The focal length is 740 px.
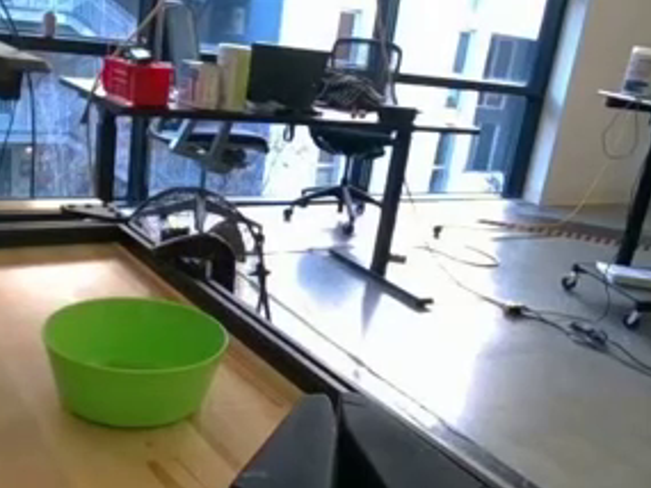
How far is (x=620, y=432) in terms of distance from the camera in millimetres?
2478

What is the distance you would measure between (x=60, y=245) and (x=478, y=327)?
2651 millimetres

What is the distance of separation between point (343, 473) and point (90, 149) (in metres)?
2.931

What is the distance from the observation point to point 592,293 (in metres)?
3.861

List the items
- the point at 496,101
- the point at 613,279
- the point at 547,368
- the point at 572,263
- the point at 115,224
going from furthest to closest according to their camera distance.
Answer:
the point at 496,101 > the point at 572,263 > the point at 613,279 > the point at 547,368 > the point at 115,224

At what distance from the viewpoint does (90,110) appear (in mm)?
2655

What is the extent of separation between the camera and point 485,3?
16.508 ft

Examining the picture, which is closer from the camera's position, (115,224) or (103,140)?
(115,224)

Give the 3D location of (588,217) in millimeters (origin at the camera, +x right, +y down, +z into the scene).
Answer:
(1873, -178, 5504)

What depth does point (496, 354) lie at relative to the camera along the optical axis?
2.964 metres

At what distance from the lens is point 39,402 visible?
0.452 m

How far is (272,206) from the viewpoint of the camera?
4263 mm

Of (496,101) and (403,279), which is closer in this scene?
(403,279)

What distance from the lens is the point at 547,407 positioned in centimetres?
258.1

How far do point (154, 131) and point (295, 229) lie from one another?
104.5cm

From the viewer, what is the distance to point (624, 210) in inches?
223.54

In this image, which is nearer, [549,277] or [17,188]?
[17,188]

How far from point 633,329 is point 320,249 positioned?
5.059 feet

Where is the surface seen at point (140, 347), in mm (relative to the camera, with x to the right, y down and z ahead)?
(-132, 74, 513)

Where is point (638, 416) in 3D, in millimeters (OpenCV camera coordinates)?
(1081, 604, 2616)

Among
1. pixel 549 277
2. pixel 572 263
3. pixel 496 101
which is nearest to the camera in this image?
pixel 549 277

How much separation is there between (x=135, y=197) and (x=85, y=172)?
0.261 m

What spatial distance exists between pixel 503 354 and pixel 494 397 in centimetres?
41.3
